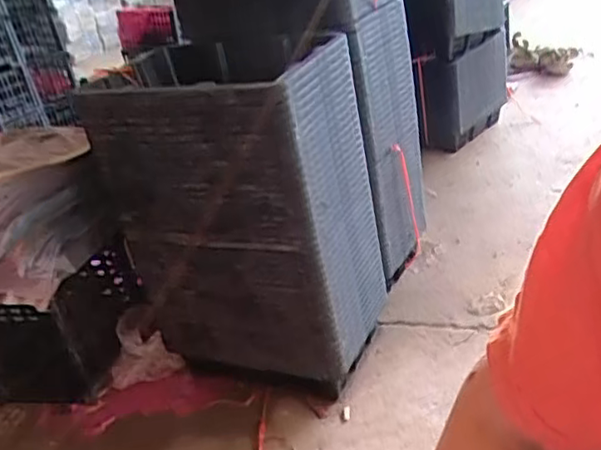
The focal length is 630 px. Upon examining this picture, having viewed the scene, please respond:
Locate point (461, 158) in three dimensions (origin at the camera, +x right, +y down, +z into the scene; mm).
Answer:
(519, -213, 1998)

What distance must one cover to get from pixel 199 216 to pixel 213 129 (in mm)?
170

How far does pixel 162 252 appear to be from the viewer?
110.9 cm

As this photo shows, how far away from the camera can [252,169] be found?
95.3 cm

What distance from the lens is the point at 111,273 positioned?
1434mm

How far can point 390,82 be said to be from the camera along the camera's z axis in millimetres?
1285

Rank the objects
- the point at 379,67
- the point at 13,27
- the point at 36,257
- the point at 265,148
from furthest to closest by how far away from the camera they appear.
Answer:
the point at 13,27 > the point at 379,67 > the point at 36,257 > the point at 265,148

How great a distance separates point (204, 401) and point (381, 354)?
0.370 metres

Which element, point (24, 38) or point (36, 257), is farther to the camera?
point (24, 38)

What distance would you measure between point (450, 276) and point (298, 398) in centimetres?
49.7

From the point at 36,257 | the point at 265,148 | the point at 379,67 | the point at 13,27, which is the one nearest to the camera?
the point at 265,148

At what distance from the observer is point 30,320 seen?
1.517 meters

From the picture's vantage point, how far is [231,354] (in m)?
1.176

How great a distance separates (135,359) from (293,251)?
51.9 cm

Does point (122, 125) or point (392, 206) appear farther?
point (392, 206)

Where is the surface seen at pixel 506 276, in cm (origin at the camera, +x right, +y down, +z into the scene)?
(48.9, 12.3, 146.7)

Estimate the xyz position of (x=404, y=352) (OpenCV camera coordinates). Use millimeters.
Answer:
(211, 259, 1267)

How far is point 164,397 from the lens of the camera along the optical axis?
1.239 meters

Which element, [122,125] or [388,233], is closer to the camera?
[122,125]

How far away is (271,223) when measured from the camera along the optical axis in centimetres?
98.3

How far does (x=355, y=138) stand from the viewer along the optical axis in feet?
3.661

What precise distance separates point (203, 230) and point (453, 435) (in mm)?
730
